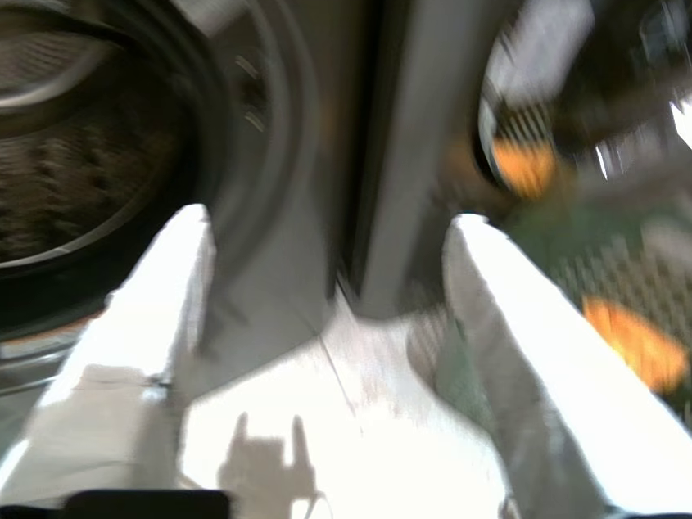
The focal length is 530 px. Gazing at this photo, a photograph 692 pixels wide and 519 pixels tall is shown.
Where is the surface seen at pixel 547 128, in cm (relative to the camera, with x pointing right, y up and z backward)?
(20.9, 13.8, -58.5)

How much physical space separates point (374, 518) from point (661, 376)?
45.5cm

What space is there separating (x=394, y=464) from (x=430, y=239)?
36.4 cm

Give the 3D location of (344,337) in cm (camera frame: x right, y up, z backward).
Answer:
(-0.5, -13.7, -93.9)

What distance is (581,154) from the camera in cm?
66.2

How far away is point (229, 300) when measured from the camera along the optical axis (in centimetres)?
62.2

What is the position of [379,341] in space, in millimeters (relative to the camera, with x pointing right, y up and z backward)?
(56, -143, -940)

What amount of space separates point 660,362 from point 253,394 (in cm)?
60.8

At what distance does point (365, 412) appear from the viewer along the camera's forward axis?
87.6 centimetres

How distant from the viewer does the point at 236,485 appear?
807mm

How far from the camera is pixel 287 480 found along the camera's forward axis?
81.7 centimetres

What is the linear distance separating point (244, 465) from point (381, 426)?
228mm

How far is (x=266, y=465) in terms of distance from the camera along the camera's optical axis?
82.6 centimetres

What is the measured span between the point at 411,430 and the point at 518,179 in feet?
1.427

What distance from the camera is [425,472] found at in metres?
0.834

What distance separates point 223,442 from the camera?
2.748ft

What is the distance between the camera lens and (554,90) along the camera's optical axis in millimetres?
527
